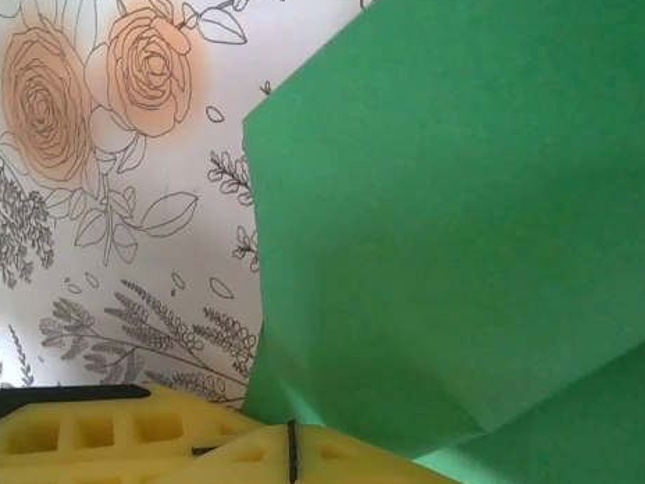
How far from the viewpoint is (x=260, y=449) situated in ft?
0.263

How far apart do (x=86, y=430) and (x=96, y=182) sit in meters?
0.059

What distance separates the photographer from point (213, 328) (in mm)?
122

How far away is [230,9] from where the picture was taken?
0.097m

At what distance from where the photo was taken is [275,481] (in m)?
0.070

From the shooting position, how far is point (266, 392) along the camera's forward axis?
11.7cm

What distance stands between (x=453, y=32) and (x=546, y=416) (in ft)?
0.191

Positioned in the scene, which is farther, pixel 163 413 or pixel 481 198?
pixel 163 413

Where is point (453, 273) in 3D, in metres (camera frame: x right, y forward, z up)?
(0.020, 0.084, -0.005)

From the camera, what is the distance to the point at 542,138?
0.073 m

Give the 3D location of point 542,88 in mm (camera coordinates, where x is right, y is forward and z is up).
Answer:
(29, 72, 20)

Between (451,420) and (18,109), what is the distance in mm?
133

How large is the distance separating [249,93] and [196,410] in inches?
2.68

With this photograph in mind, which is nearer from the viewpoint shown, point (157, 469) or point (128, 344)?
point (157, 469)

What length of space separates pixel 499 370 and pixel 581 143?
1.36 inches

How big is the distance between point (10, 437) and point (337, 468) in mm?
69

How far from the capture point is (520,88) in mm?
74

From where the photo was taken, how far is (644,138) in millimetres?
68

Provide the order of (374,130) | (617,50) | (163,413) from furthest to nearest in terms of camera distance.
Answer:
1. (163,413)
2. (374,130)
3. (617,50)

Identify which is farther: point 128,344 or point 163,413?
point 128,344

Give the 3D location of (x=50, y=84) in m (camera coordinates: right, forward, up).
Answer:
(-0.068, 0.131, 0.039)

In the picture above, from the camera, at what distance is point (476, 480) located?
95mm

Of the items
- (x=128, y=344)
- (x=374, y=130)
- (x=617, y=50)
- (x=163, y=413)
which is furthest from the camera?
(x=128, y=344)
